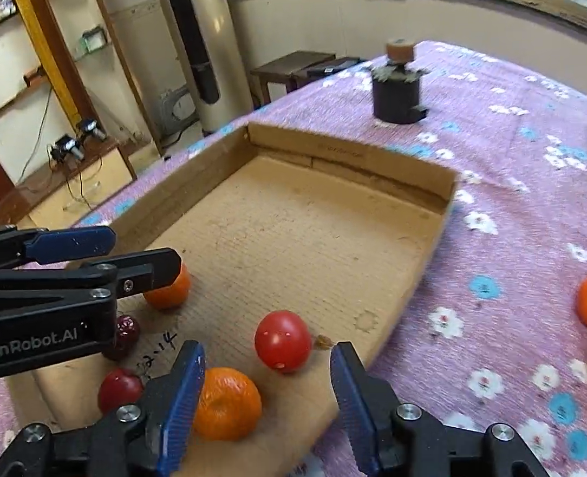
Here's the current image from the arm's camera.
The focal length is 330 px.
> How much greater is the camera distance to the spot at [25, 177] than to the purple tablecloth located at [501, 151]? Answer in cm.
121.7
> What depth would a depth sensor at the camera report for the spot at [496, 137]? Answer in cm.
30.9
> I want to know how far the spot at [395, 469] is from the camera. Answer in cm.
6.2
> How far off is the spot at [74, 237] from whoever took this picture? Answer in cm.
16.2
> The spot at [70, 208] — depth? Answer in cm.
141.6
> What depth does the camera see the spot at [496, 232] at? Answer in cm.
22.0
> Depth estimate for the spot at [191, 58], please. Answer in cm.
162.3
